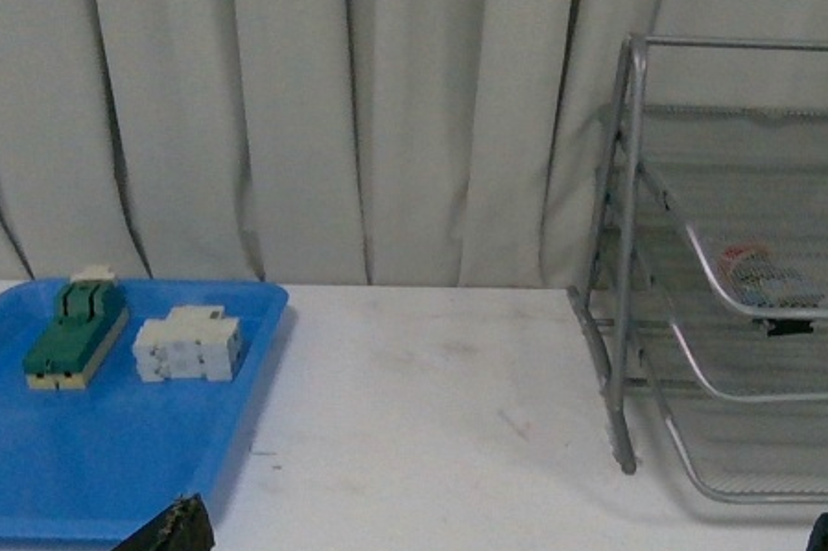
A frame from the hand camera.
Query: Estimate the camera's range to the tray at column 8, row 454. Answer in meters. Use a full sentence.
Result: The tray at column 8, row 454 sits 0.522 meters from the camera.
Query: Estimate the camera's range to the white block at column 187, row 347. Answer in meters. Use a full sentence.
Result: The white block at column 187, row 347 sits 0.580 meters from the camera.
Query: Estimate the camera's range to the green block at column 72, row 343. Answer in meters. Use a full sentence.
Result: The green block at column 72, row 343 sits 0.585 meters from the camera.
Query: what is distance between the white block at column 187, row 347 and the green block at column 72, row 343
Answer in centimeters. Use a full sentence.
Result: Taking depth into account, the white block at column 187, row 347 and the green block at column 72, row 343 are 9.4 centimeters apart.
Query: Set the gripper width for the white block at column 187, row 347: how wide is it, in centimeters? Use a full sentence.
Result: A grasp on the white block at column 187, row 347 requires a jaw opening of about 8.3 centimeters.
